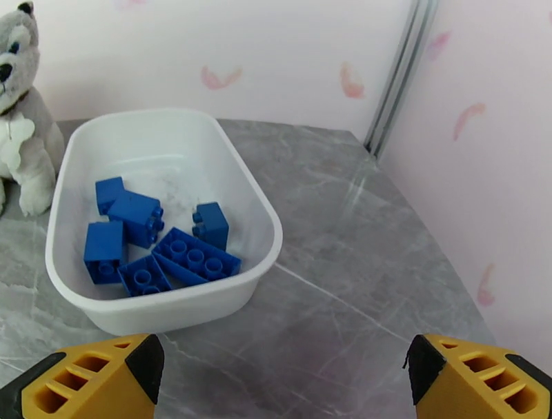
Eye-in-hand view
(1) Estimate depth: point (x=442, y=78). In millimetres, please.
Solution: 360 mm
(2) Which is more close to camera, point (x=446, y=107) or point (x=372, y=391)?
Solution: point (x=372, y=391)
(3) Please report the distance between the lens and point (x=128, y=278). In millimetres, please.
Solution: 186 mm
